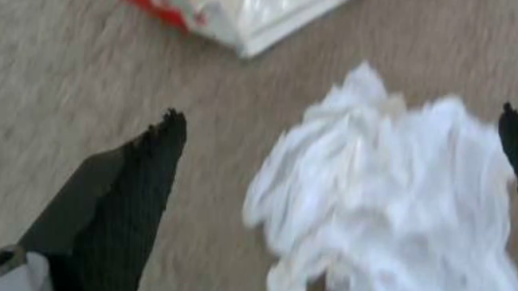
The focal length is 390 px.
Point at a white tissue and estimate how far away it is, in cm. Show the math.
Location: (381, 197)
Edge pixels: (264, 229), (508, 214)
Size in pixels = √((508 − 264)² + (229 − 214)²) = 244 px
True size ≈ 9.9 cm
Distance from the camera = focal length × true size ÷ size in pixels = 390 × 9.9 ÷ 244 = 15.8 cm
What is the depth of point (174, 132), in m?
0.116
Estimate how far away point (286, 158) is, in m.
0.172
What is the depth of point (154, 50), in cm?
21.6
